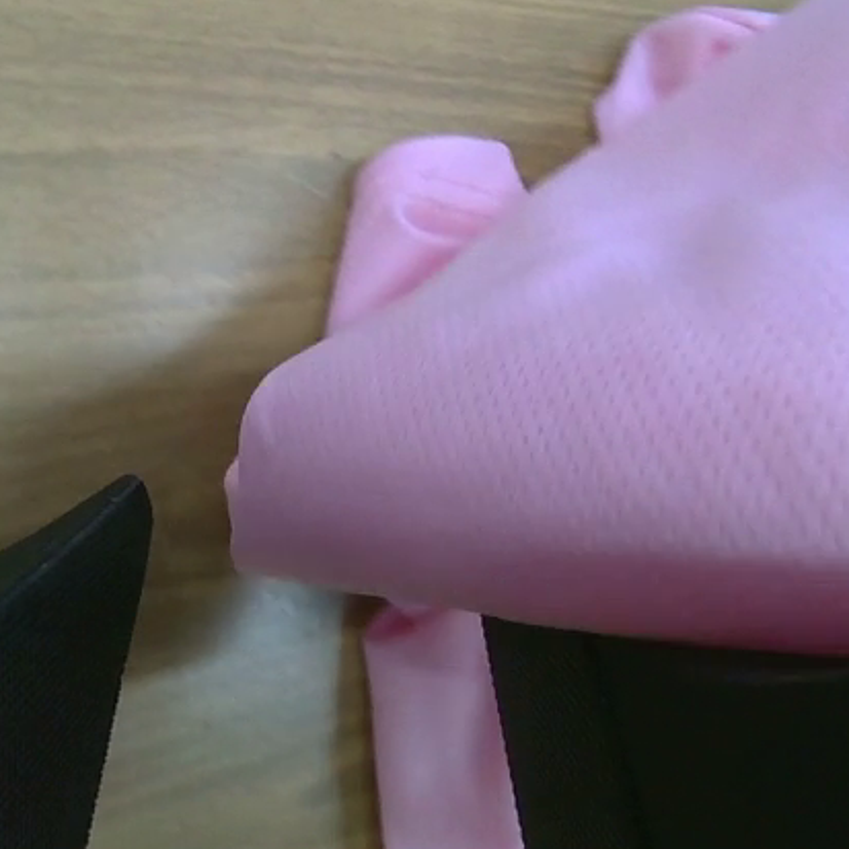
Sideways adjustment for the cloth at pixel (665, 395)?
right by 3.6 cm
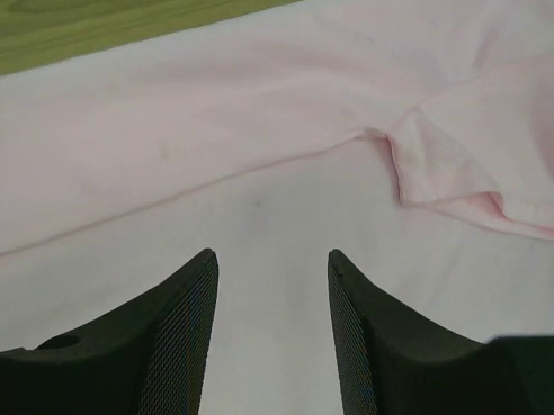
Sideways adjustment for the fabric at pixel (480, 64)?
right by 13.9 cm
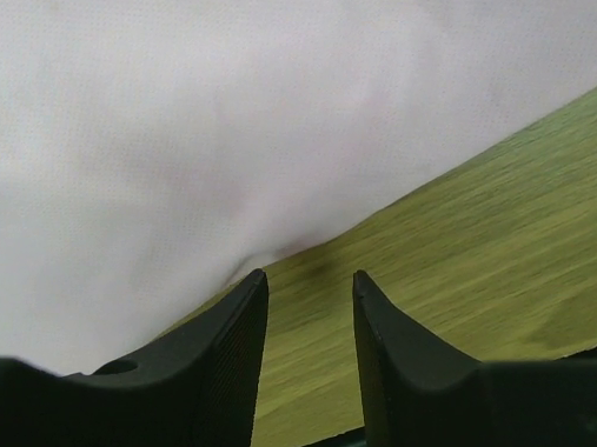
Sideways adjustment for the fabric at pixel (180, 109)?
left by 4.1 cm
